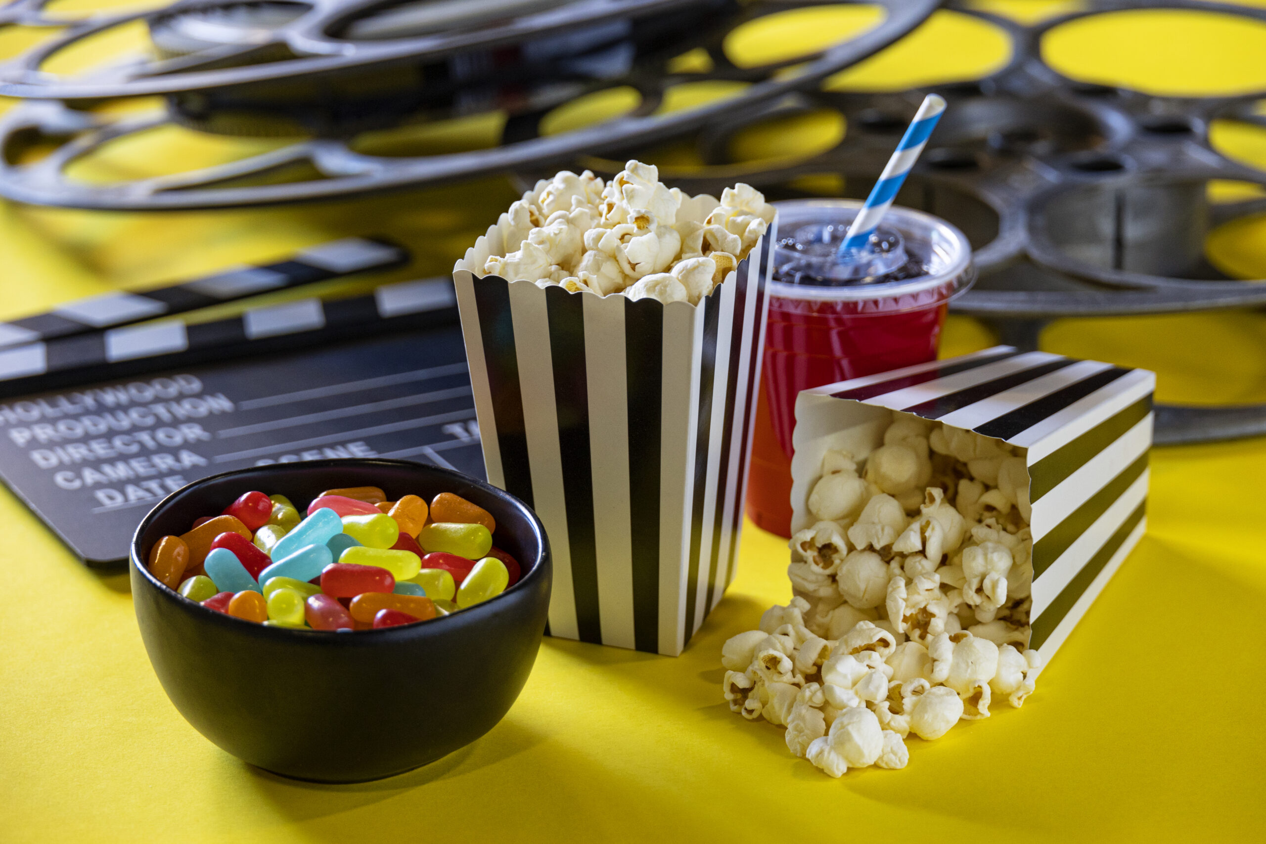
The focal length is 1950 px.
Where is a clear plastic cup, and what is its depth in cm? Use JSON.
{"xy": [843, 329], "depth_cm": 73.1}
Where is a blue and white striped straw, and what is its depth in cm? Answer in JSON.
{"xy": [893, 176], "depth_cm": 72.4}
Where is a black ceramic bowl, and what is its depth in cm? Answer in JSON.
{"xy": [342, 672], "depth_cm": 58.1}
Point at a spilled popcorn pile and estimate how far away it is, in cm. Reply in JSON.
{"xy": [896, 601], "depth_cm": 66.0}
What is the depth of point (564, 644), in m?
0.71
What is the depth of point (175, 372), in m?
0.92
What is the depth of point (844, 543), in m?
0.68
